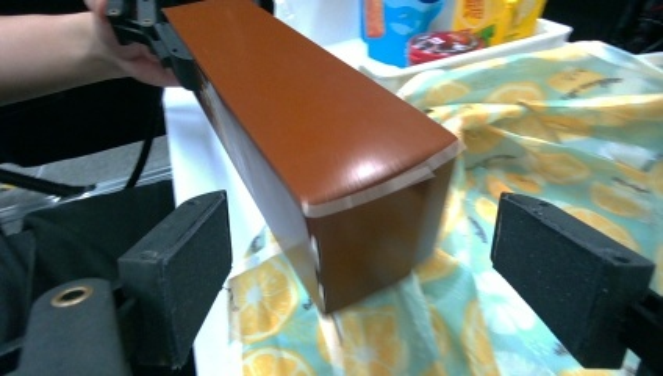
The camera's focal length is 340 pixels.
<question>The surface at 579,348 and the surface at 480,119: distance? Report lengths in cm.</question>
<answer>17.5 cm</answer>
<question>Estimate the distance from the camera to the surface at 118,152. Report lengths in cm.</question>
<answer>139.5 cm</answer>
<question>Which sits closer to the camera, the surface at 577,260 or the surface at 591,44, in this frame?</question>
<answer>The surface at 577,260</answer>
<question>Tell me the distance from the viewpoint to the surface at 480,119. Report lengths in cm.</question>
<answer>22.2 cm</answer>
<question>Can you tell how far the surface at 579,348 is from the camera? Report lengths in cm.</question>
<answer>7.1 cm</answer>
<question>Is the surface at 521,321 less than 10 cm away from where the picture was taken?</question>
<answer>No</answer>
<question>How far is the surface at 204,328 from where the picture was taken? Report lengths in cm.</question>
<answer>19.2 cm</answer>
